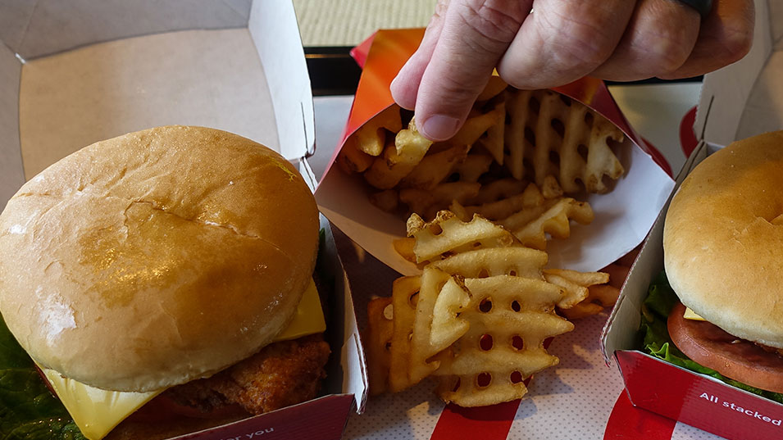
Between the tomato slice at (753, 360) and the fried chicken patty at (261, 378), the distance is 6.0 inches.
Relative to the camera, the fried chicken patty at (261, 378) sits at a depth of 10.8 inches.
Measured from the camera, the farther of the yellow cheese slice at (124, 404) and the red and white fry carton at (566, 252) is the red and white fry carton.
